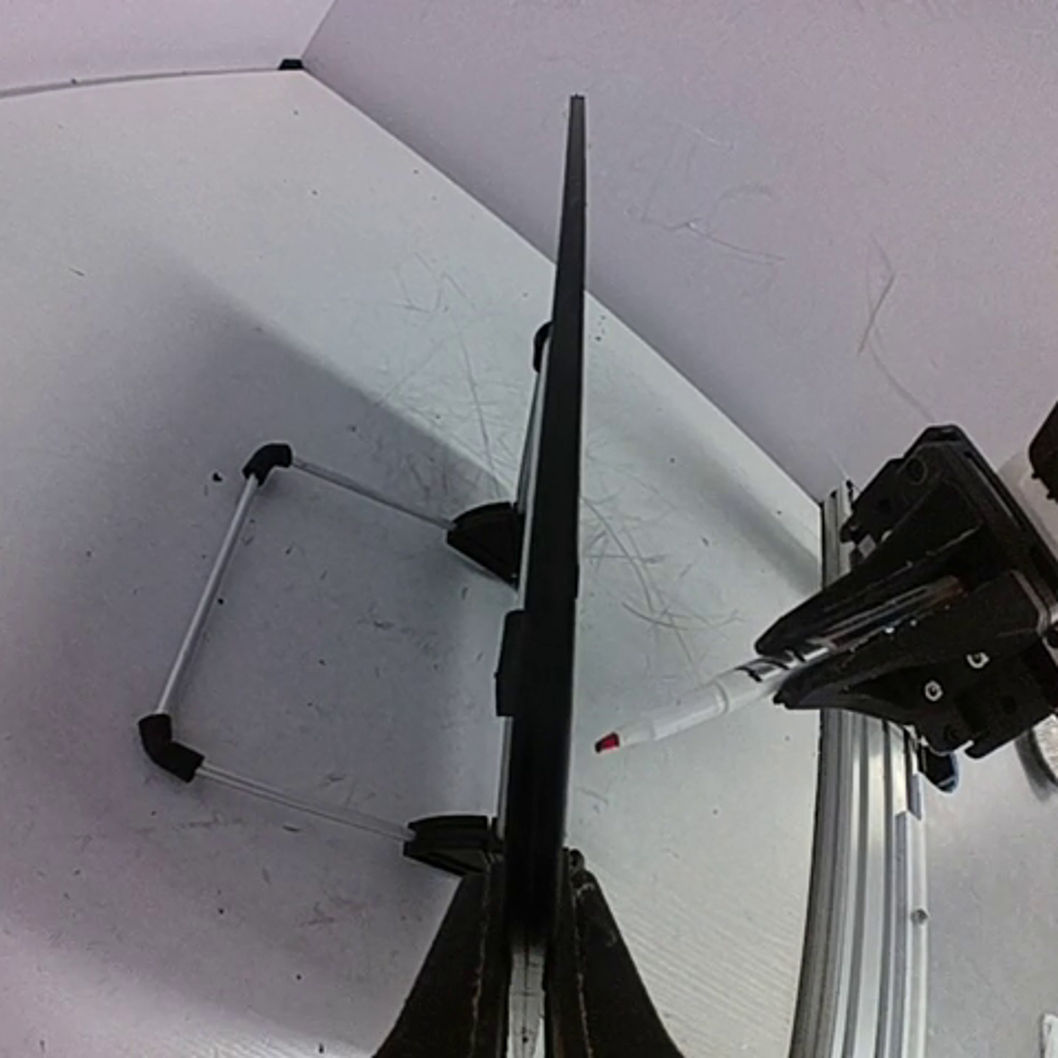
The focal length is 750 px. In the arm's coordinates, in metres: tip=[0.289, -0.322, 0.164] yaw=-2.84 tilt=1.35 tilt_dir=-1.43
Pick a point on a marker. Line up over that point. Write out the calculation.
Marker: at (757, 682)
Where the gripper would land: (237, 1015)
Error right in the picture ≈ 0.075 m
Error up in the picture ≈ 0.073 m
Picture right, in the arm's axes = (cos(yaw), sin(yaw)) = (cos(-2.84), sin(-2.84)) = (-0.955, -0.297)
Picture up, in the arm's axes = (-sin(yaw), cos(yaw)) = (0.297, -0.955)
Move = error right * picture right + error up * picture up = 0.075 * (-0.955, -0.297) + 0.073 * (0.297, -0.955) = (-0.050, -0.092) m
Goal = tip + move = (0.289, -0.322) + (-0.050, -0.092) = (0.239, -0.414) m
Distance to move = sqrt((-0.050)^2 + (-0.092)^2) = 0.105 m
Already lined up (within 0.02 m)? 0.105 >= 0.02, so no
